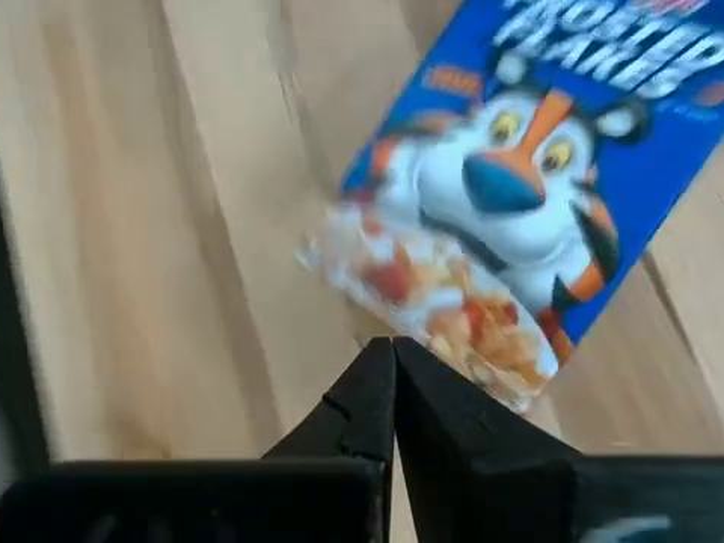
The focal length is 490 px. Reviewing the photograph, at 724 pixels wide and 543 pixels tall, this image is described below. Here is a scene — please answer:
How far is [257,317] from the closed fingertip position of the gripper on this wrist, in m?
0.085

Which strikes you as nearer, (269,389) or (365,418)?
(365,418)

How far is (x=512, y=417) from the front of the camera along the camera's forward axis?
0.070m

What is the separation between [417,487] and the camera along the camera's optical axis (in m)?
0.083

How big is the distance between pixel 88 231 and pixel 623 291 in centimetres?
20.3

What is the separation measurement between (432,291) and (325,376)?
48mm

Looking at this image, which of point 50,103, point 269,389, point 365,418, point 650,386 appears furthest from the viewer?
point 50,103

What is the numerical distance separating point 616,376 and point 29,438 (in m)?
0.225

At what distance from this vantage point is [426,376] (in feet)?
0.275

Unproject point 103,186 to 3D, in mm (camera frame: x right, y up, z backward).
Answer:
(-109, 36, -201)

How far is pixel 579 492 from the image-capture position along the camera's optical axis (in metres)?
0.036

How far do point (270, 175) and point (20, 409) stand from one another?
0.145 metres

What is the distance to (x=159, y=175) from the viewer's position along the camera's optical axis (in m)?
0.196

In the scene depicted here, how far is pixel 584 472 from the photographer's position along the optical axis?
36 mm

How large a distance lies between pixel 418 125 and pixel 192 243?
0.317 feet

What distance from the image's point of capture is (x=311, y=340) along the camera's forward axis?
17.5 centimetres

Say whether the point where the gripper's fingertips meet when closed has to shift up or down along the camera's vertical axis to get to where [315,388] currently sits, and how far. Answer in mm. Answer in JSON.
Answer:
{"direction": "down", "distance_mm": 22}

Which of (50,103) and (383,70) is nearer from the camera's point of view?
(383,70)

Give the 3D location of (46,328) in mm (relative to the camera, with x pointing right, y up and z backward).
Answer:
(-133, -24, -201)

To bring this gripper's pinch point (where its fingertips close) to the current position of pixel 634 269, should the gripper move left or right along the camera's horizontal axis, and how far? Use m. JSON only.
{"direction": "right", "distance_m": 0.078}

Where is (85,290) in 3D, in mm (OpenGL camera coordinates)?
(-115, -8, -198)

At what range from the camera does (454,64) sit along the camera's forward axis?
0.172 meters

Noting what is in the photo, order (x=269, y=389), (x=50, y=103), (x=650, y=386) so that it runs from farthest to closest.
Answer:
(x=50, y=103)
(x=269, y=389)
(x=650, y=386)

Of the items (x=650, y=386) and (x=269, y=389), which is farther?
(x=269, y=389)

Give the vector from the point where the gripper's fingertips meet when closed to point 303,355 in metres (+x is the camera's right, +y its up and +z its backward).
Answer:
(-0.028, -0.011, -0.066)

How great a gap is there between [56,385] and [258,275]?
10.0cm

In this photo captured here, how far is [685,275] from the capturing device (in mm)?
152
